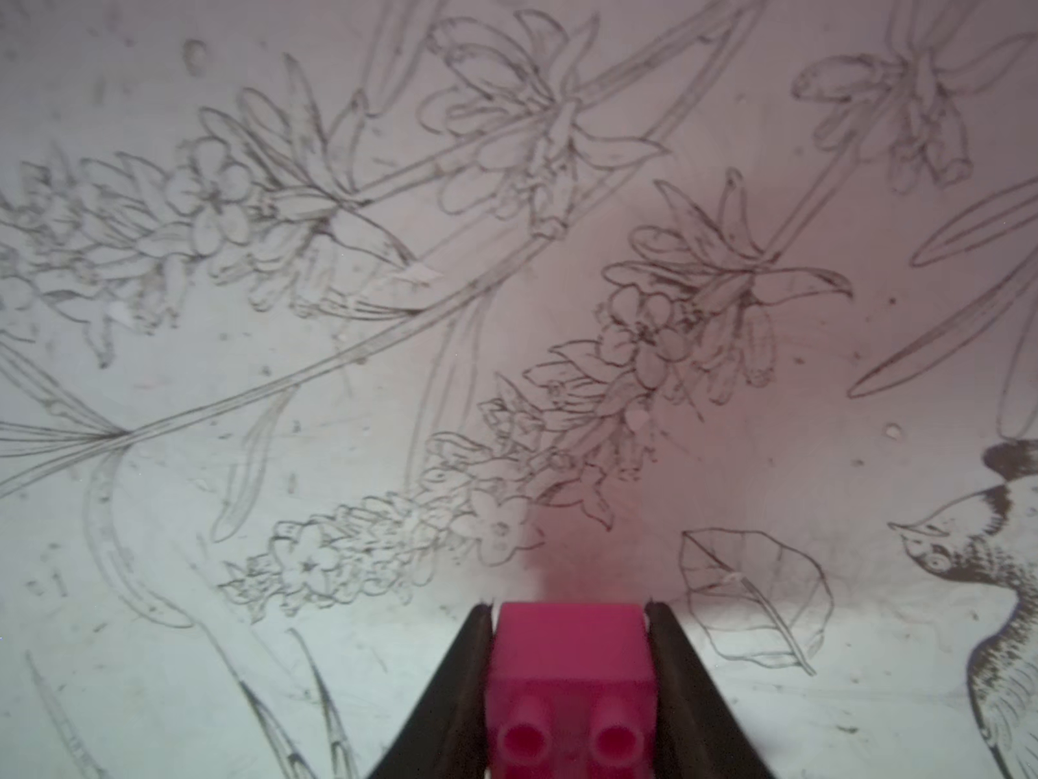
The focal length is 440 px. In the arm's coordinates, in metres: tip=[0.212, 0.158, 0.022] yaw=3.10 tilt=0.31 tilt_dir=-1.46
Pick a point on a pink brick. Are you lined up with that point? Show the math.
Pink brick: at (569, 685)
Spot straight below the gripper: (572, 631)
Error right in the picture ≈ 0.000 m
Error up in the picture ≈ 0.005 m (measured in the arm's xy plane; from this camera angle, the point appears below the landing spot)
Picture right, in the arm's axes = (cos(yaw), sin(yaw)) = (cos(3.10), sin(3.10)) = (-0.999, 0.042)
Picture up, in the arm's axes = (-sin(yaw), cos(yaw)) = (-0.042, -0.999)
Move = error right × picture right + error up × picture up = 0.000 × (-0.999, 0.042) + 0.005 × (-0.042, -0.999) = (0.000, -0.005) m
Goal = tip + move = (0.212, 0.158) + (0.000, -0.005) = (0.212, 0.153) m
Distance to move = √(0.000² + (-0.005)²) = 0.005 m
Lined up (within 0.02 m)? 0.005 < 0.02, so yes
